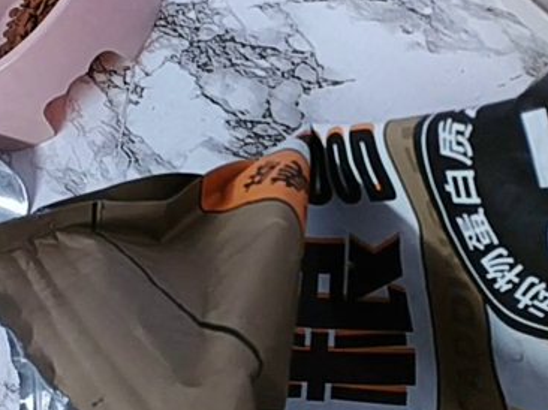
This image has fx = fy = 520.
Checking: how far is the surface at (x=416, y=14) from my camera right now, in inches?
9.0 in
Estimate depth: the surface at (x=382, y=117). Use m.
0.217 m
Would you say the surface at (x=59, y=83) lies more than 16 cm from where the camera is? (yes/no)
yes
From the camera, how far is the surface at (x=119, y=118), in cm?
25.8 cm
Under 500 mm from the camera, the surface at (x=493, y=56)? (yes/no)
yes
